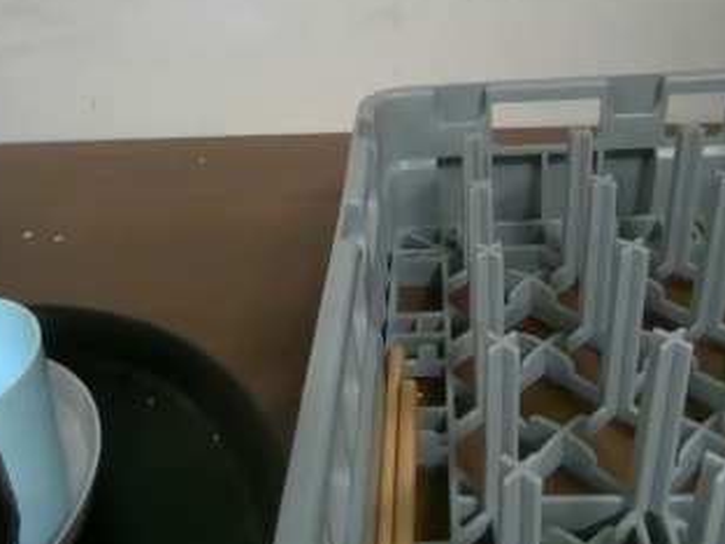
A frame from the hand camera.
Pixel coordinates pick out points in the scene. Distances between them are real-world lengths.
[INFO] point-to-point distance pixel [126, 231]–pixel [568, 228]: 0.30m
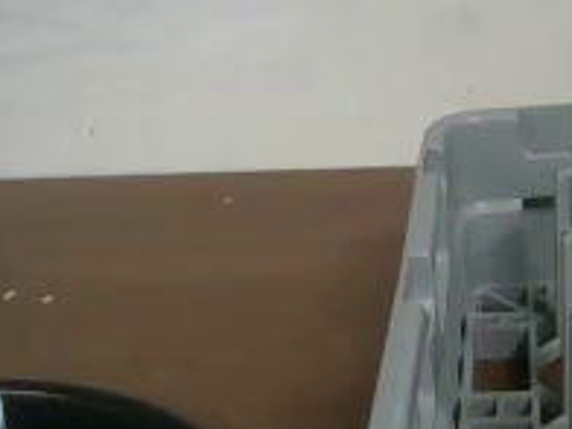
[INFO] point-to-point distance pixel [465, 150]–pixel [109, 342]: 0.21m
